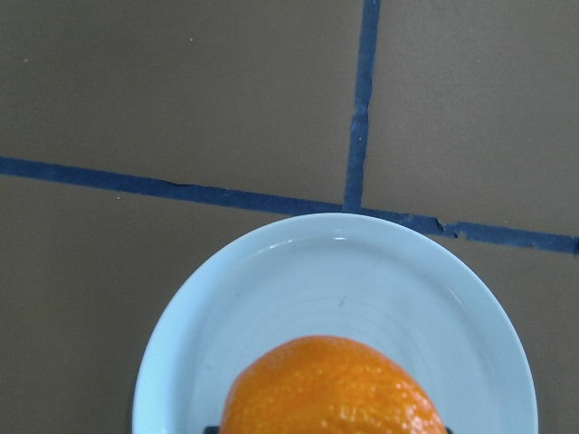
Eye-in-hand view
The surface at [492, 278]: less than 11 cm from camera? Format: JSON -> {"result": false}
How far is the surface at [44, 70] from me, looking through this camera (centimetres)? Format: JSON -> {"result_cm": 23.8}
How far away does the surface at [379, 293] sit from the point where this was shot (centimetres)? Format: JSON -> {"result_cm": 21.6}
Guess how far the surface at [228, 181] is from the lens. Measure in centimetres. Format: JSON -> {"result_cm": 23.0}
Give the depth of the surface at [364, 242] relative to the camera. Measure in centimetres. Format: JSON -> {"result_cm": 21.3}
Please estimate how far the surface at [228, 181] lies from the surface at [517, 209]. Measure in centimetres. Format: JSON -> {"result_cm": 16.0}
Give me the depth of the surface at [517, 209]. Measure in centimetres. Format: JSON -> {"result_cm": 23.0}
